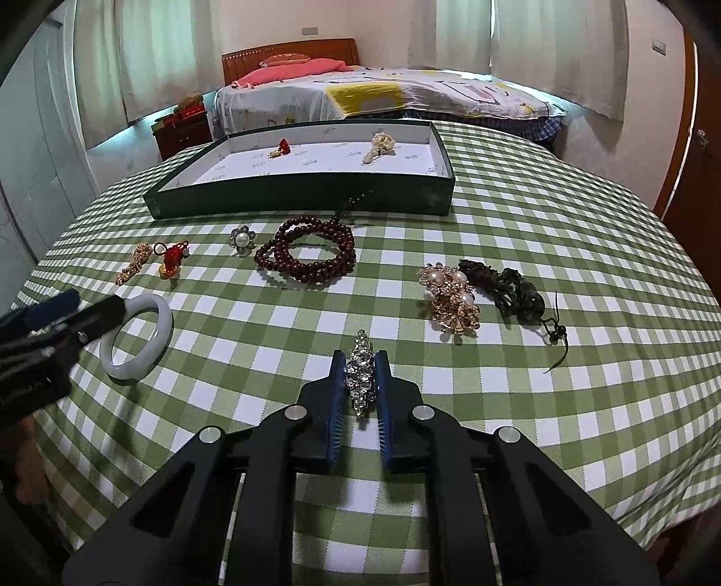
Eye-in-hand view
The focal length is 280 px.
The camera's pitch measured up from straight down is 43°.
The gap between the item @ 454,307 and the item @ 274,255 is 4.2 cm.
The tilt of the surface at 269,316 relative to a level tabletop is 0°.
